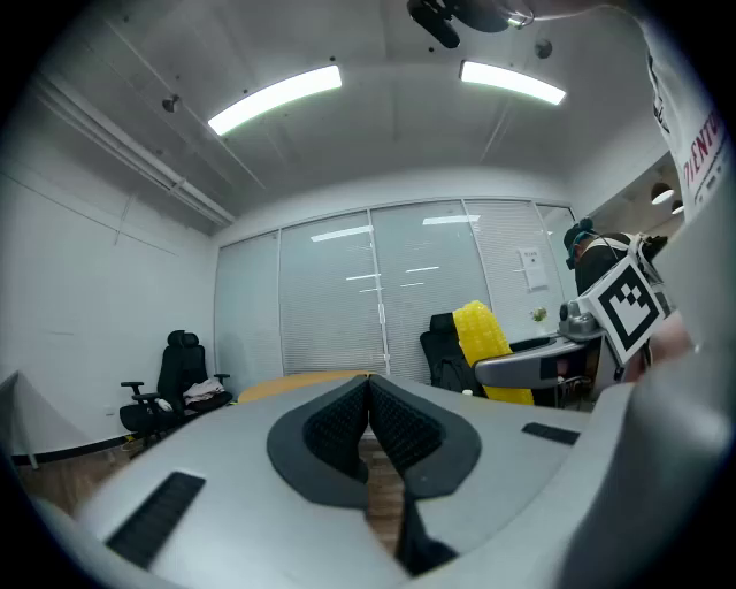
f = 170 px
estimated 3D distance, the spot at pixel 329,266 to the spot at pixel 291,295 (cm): 52
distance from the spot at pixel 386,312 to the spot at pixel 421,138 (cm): 253
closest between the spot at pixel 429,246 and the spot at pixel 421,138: spot at pixel 429,246
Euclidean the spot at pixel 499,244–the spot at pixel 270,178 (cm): 322
